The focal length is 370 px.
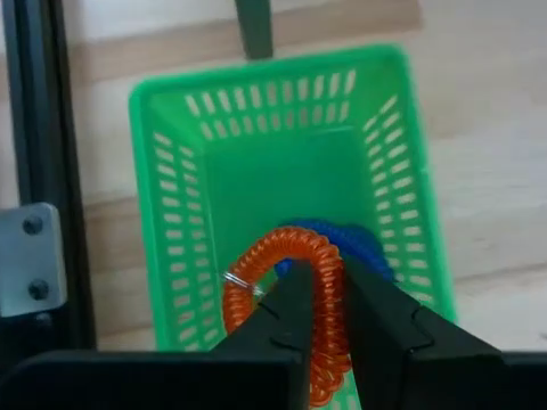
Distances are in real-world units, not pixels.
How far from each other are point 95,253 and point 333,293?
6.02 inches

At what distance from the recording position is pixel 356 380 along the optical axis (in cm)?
8.7

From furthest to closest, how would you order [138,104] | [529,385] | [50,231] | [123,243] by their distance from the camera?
[123,243] → [50,231] → [138,104] → [529,385]

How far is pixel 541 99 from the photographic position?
0.623 ft

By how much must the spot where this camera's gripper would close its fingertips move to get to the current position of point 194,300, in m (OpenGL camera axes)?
(-0.052, -0.022, -0.057)

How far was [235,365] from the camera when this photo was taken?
35 millimetres

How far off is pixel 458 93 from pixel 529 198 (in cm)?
6.7

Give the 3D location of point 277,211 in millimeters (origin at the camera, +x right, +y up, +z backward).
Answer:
(2, -3, -194)

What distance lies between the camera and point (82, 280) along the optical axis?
0.631 feet

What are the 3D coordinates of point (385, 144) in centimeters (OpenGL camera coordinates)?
(5.2, 2.8, -16.8)

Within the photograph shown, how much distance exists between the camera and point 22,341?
174mm

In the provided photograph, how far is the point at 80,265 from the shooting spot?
0.193 m

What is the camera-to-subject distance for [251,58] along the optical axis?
20.0 centimetres

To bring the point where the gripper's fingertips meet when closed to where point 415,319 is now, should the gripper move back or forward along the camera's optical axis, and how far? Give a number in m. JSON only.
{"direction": "back", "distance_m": 0.042}

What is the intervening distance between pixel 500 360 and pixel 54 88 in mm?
225

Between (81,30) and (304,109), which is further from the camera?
(81,30)

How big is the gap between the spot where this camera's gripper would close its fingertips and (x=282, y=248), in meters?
0.016

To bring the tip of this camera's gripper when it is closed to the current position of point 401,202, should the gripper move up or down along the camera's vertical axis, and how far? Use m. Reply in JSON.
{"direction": "up", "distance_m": 0.021}

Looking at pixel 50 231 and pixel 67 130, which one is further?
pixel 67 130

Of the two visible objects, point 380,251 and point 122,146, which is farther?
point 122,146

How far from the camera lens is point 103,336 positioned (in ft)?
0.644

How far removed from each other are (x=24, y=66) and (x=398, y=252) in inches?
8.22

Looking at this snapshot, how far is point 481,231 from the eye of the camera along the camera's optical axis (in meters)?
0.186

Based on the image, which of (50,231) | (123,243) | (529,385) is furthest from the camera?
(123,243)

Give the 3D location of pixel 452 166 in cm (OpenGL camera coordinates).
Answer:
(9.5, 2.0, -19.0)

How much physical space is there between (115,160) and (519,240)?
218 mm

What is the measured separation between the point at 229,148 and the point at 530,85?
0.166 metres
